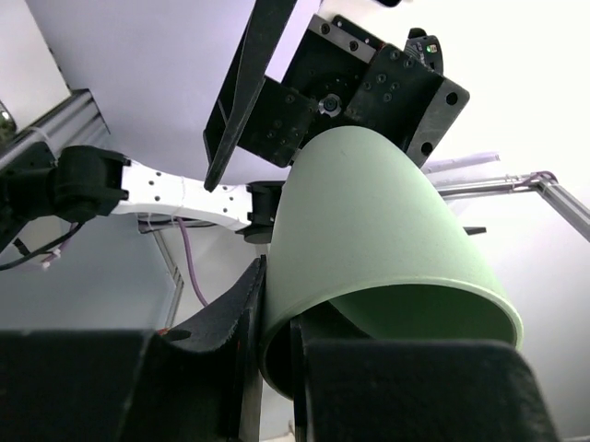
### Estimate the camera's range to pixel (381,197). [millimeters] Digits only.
106

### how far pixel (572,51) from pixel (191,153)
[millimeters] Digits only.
775

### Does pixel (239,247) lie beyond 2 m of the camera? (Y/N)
N.

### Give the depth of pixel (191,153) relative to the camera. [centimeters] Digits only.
76.9

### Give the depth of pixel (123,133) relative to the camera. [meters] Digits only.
0.736

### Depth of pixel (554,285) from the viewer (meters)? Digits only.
1.154

